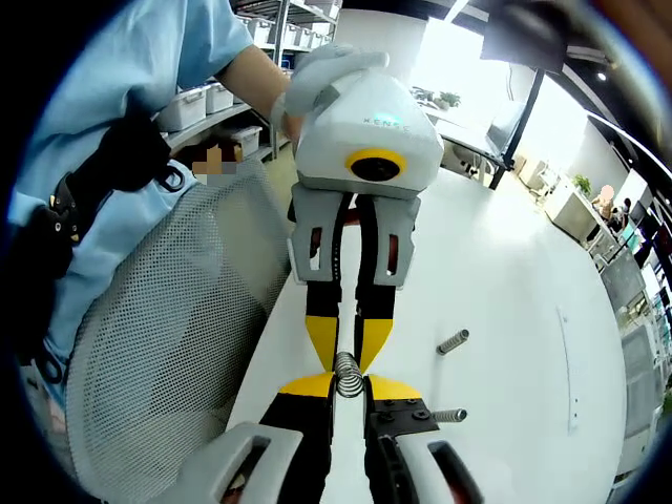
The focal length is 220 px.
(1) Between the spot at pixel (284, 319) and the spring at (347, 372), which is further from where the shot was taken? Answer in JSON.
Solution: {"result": "spot at pixel (284, 319)"}
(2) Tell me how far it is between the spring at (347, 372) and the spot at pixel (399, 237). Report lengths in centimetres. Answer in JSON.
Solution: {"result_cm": 9.1}
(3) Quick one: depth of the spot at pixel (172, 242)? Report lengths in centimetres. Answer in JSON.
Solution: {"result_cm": 18.2}
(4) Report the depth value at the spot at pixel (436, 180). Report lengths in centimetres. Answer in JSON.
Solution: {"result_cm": 56.4}
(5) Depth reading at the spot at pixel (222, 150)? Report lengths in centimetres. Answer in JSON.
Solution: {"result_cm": 155.1}
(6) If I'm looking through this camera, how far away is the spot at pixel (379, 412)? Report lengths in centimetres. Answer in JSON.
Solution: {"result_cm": 7.3}
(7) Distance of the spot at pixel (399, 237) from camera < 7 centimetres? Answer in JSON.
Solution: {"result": false}
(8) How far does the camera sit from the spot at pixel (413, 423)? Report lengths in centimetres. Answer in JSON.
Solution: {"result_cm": 6.3}
